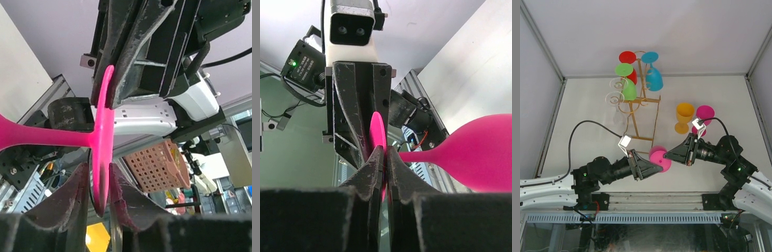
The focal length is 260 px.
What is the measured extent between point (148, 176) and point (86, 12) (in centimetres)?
59.6

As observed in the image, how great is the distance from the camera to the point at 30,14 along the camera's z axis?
2.187ft

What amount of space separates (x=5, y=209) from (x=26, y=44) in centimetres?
43.5

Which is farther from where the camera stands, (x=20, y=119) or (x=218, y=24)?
(x=20, y=119)

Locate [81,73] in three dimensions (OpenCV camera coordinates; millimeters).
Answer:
(-130, -152, 743)

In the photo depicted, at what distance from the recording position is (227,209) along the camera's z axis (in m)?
4.129

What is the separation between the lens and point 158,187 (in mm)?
987

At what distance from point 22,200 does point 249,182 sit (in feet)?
2.656

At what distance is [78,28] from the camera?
0.680 metres

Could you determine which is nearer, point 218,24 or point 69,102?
point 218,24

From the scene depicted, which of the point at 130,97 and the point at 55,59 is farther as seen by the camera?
the point at 55,59

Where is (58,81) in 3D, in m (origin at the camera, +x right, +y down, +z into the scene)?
(-0.192, -0.124, 0.711)

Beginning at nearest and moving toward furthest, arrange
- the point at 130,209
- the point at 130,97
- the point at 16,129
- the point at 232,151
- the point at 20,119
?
the point at 130,209, the point at 16,129, the point at 130,97, the point at 20,119, the point at 232,151

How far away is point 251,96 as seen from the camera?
723 millimetres

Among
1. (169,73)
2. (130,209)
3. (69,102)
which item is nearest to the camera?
(130,209)

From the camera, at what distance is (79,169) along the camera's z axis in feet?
0.423

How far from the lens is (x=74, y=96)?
77.5 centimetres

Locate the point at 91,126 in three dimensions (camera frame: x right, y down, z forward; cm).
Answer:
(-5.8, 0.1, 42.7)

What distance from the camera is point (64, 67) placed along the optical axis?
0.735m

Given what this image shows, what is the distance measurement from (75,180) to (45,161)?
39.8cm

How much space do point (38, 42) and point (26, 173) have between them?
1.357 ft

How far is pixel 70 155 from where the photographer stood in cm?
62.4

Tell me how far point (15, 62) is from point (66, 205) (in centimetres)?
56.1
